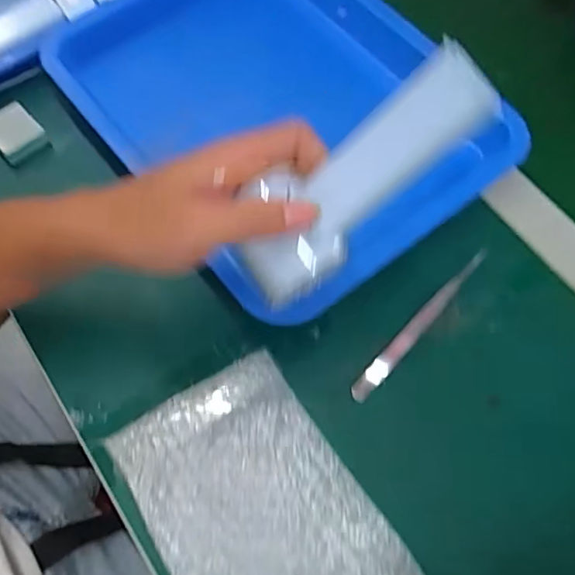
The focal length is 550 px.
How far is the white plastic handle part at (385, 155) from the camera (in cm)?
27.0
